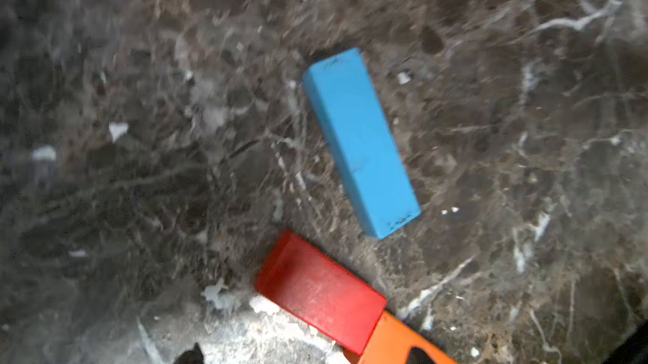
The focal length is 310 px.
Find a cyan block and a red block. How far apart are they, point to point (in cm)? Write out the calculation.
Cyan block: pixel (340, 91), depth ≈ 15.1 cm
Red block: pixel (300, 279), depth ≈ 14.4 cm
Difference across the image ≈ 8.5 cm
Depth difference = 15.1 - 14.4 = 0.7 cm
Total distance = √(difference across the image² + depth difference²) = √(8.5² + 0.7²) = 8.5 cm
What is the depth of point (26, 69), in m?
0.126
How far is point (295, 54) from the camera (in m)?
0.160
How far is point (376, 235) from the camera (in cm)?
15.7
